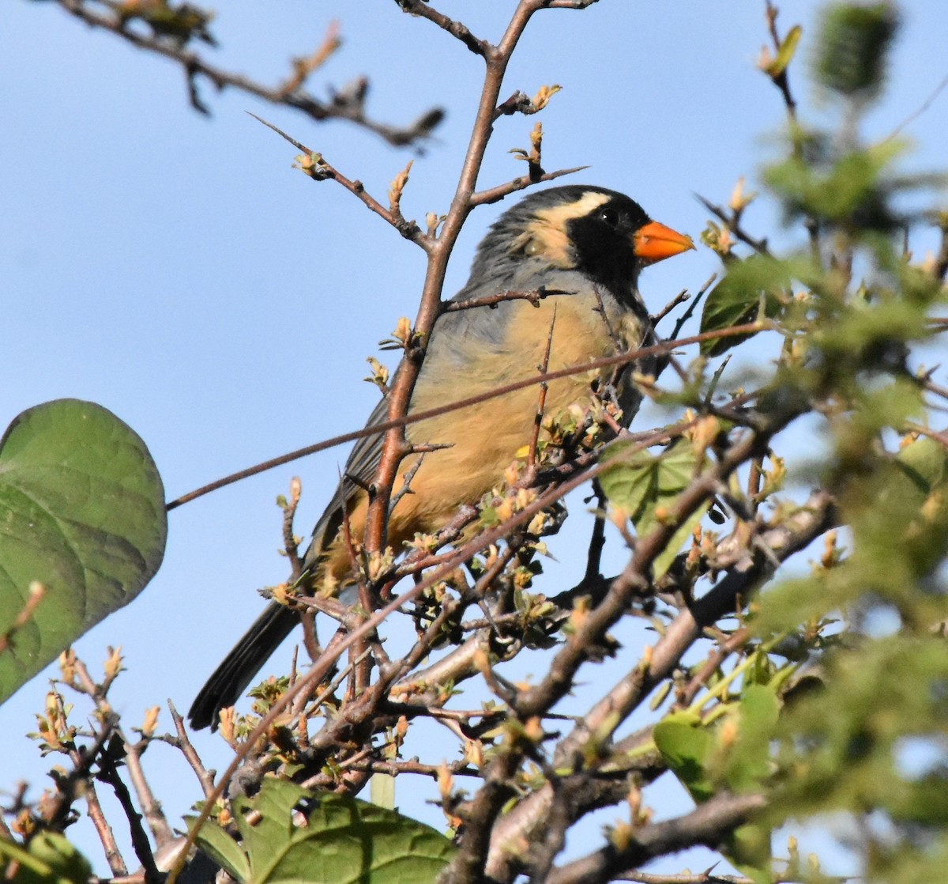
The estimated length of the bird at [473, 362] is 16.8 cm.
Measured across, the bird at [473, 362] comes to 5.2 cm.
